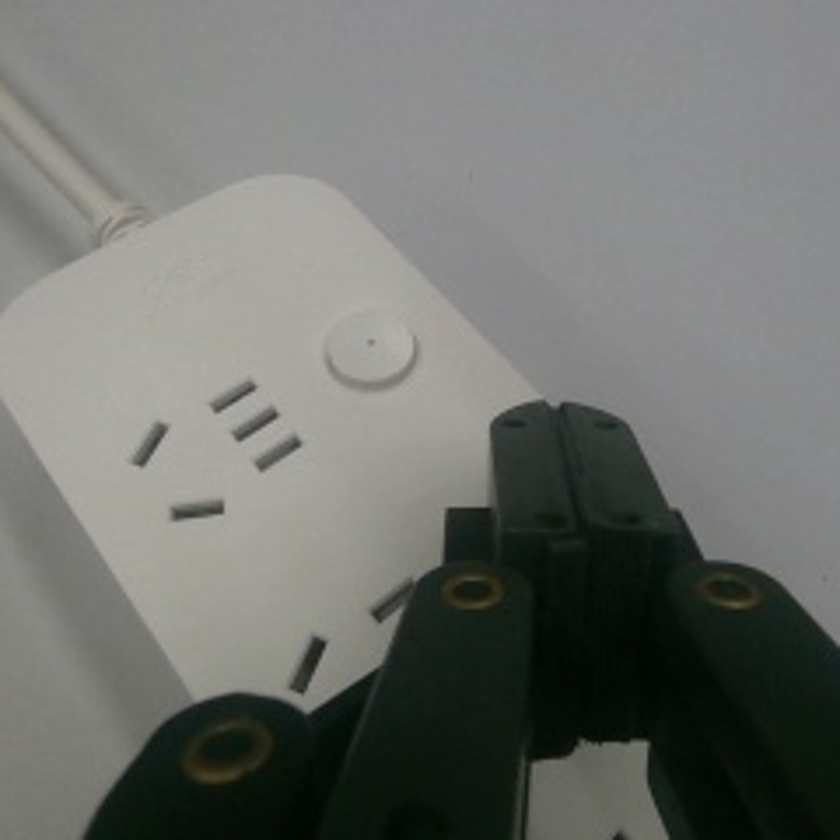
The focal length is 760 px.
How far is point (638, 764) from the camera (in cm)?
8.0
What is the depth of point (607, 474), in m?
0.085
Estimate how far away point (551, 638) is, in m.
0.076
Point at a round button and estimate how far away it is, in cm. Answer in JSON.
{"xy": [372, 341], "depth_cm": 12.3}
